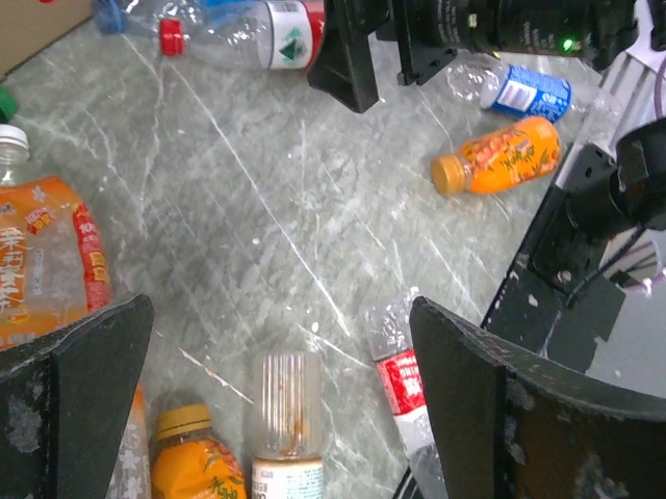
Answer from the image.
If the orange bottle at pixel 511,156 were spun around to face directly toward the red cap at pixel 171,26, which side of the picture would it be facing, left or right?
Left.

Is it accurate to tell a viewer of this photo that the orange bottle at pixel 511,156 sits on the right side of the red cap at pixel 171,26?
Yes.

